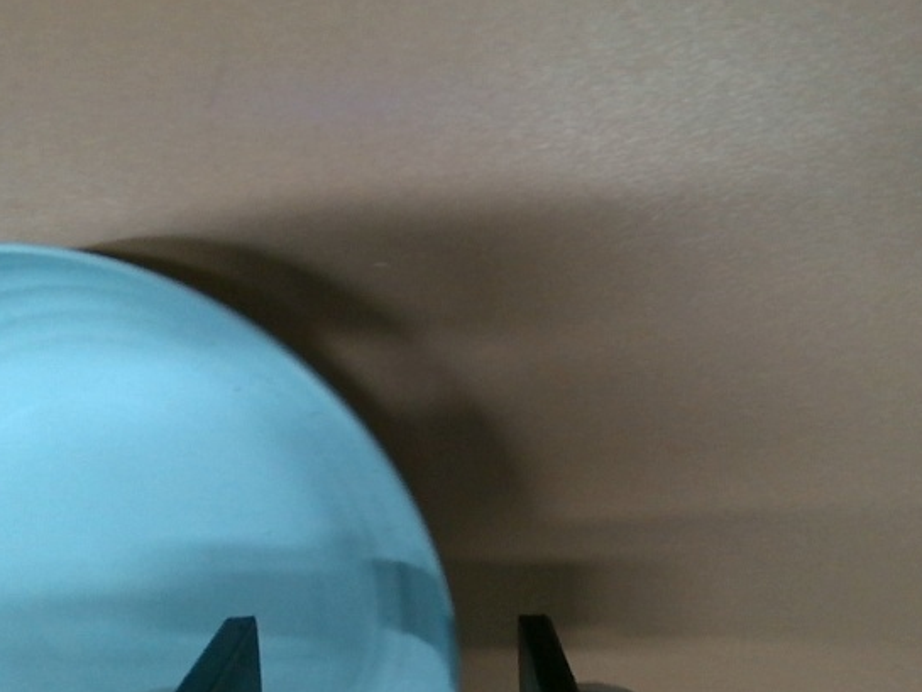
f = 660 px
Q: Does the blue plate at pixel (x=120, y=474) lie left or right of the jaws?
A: Left
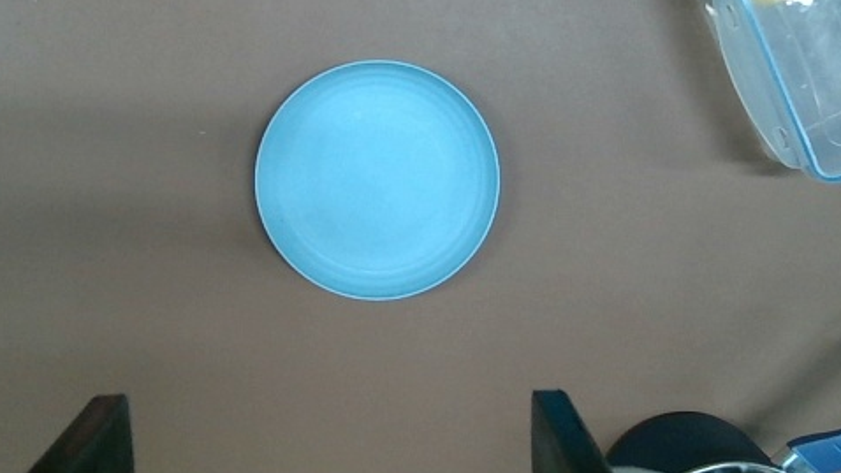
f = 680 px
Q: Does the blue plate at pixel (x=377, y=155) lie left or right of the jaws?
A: Right
